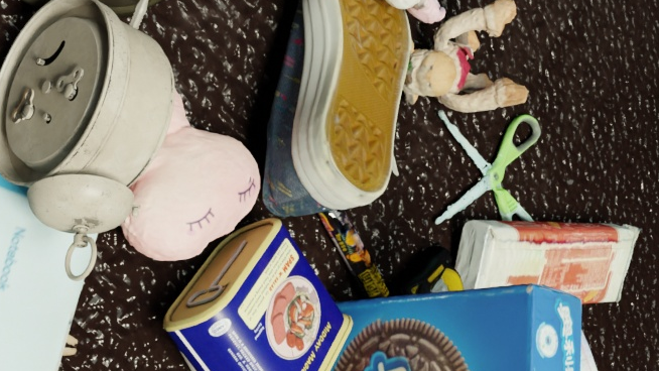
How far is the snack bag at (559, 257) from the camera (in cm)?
83.3
